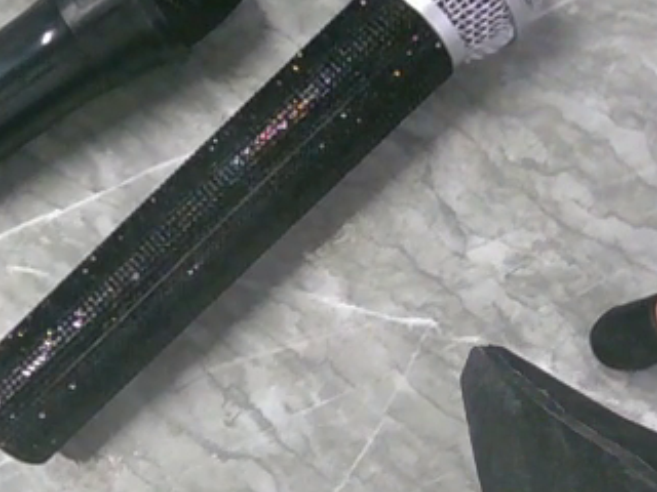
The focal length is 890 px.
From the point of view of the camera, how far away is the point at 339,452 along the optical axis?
288 mm

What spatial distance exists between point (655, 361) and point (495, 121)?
92 millimetres

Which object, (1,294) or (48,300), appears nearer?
(48,300)

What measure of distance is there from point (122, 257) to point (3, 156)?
0.230 feet

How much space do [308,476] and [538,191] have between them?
0.12 meters

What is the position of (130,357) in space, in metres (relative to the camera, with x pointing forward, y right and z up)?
(0.274, -0.062, -0.035)

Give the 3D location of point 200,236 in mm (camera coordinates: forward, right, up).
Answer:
(271, -40, 3)

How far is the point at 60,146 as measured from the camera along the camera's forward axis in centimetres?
32.0

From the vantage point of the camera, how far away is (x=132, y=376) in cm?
28.2

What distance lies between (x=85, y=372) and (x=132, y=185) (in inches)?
2.99

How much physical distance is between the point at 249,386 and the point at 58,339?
0.07 metres

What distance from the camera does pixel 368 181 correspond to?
1.001 feet

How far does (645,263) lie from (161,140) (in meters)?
0.17

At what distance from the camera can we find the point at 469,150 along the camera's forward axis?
0.995 ft

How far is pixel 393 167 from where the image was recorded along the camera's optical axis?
0.30m

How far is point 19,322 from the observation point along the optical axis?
0.918 ft

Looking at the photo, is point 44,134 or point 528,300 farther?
point 44,134

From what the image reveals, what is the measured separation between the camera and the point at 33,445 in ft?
0.89

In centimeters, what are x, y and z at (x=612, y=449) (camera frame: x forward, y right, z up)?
(9.9, 3.0, -2.2)

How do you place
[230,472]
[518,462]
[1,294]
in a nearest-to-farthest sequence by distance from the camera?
[518,462], [230,472], [1,294]

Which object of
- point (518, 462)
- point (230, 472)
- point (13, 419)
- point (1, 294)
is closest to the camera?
point (518, 462)

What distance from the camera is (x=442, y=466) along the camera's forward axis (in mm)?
284

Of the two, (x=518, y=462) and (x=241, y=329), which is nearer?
(x=518, y=462)
